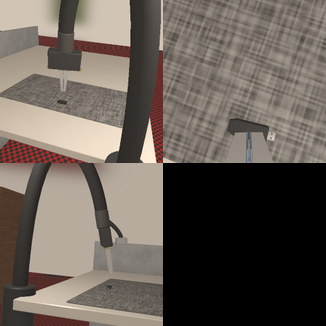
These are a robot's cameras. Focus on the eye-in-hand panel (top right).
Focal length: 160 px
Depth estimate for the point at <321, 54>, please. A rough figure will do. It's about 0.14 m away.
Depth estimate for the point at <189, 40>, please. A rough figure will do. It's about 0.15 m away.
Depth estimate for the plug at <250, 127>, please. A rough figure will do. It's about 0.13 m away.
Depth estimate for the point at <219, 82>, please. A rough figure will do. It's about 0.15 m away.
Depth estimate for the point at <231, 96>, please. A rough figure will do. It's about 0.15 m away.
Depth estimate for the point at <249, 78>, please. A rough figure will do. It's about 0.15 m away.
